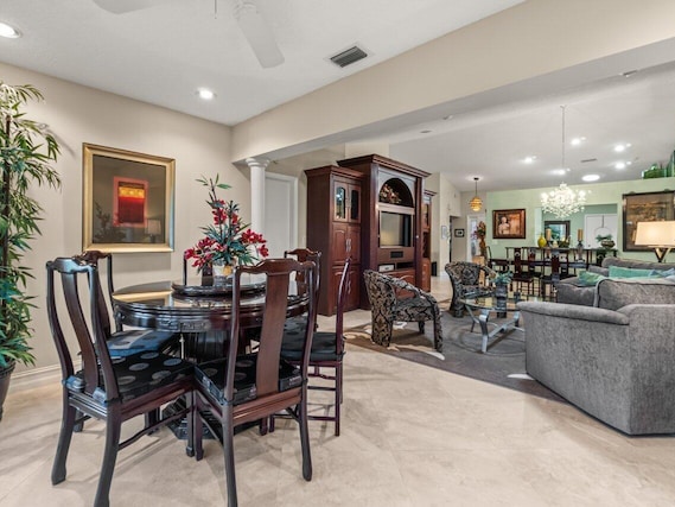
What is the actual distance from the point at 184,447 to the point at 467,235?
39.7 ft

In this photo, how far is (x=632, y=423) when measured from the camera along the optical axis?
6.83 ft

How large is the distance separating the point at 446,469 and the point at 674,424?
1.46m

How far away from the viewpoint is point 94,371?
1482 mm

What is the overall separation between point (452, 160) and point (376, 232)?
3.97 m

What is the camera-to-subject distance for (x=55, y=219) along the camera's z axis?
2.90 meters

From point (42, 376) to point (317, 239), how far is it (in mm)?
3401

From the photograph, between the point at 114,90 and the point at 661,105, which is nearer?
the point at 114,90

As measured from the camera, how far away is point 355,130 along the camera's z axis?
9.98 feet

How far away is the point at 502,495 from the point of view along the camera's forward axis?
160 centimetres

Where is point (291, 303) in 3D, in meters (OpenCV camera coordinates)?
(-0.25, 0.27, 1.87)

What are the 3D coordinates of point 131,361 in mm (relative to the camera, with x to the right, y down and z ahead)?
(-1077, 563, 1752)

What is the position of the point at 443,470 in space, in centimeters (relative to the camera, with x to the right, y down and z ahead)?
(53, 110, 177)

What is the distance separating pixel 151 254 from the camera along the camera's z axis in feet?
11.6

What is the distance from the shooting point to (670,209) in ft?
23.1

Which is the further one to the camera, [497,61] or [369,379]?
[369,379]

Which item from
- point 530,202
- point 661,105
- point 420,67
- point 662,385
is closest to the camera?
point 662,385

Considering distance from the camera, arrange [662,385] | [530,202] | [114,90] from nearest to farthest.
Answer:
[662,385], [114,90], [530,202]

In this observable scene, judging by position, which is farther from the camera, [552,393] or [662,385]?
[552,393]

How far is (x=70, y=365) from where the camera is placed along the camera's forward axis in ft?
5.41

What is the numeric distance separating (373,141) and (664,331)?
4.83 m

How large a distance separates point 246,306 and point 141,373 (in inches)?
23.3

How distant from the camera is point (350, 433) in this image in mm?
2083
